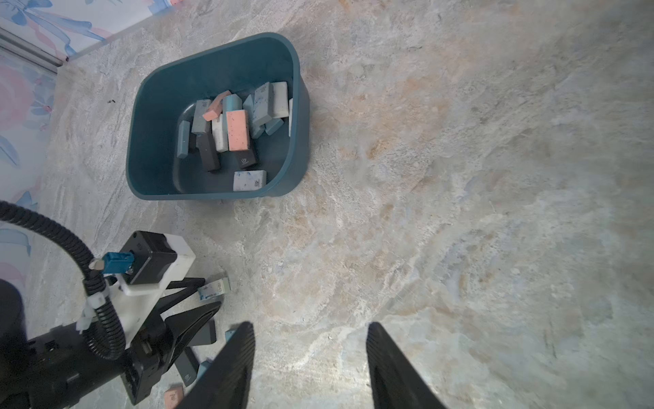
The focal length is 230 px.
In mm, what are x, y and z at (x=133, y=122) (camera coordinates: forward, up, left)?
(304, 101, 237)

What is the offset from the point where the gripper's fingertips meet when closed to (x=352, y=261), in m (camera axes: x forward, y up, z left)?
(0.149, -0.006, -0.042)

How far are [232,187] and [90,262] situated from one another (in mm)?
168

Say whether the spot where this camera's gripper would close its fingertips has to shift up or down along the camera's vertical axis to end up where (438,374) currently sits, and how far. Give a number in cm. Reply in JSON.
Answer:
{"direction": "down", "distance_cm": 9.2}

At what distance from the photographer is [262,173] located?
0.934 feet

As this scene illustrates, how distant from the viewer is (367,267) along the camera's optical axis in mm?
239

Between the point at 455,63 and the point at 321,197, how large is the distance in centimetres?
18.7

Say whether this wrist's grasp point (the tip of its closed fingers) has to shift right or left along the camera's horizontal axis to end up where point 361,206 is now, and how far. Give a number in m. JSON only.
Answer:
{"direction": "right", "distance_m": 0.052}

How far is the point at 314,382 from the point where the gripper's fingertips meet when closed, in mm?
195

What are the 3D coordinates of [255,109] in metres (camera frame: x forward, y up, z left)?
(0.275, 0.105, 0.068)

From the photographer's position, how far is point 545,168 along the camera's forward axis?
0.643 ft

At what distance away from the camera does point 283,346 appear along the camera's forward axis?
0.855ft

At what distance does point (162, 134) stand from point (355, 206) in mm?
296

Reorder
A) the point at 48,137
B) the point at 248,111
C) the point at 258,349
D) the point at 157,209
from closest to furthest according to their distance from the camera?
the point at 258,349, the point at 248,111, the point at 157,209, the point at 48,137

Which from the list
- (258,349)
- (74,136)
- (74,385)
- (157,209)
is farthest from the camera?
(74,136)

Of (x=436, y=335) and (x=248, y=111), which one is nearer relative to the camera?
(x=436, y=335)

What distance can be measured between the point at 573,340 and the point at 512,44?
24.2cm

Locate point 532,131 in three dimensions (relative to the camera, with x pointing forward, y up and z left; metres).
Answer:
(0.202, 0.060, -0.195)

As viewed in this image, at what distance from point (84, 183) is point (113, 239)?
15.1 cm

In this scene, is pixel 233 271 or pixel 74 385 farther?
pixel 233 271

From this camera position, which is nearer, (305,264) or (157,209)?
(305,264)

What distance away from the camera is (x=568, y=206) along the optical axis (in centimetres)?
18.8

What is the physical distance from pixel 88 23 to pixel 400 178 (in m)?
0.692

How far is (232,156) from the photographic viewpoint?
0.317 meters

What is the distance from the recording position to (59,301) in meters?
0.431

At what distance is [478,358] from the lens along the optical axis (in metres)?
0.197

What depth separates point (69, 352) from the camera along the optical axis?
0.178 m
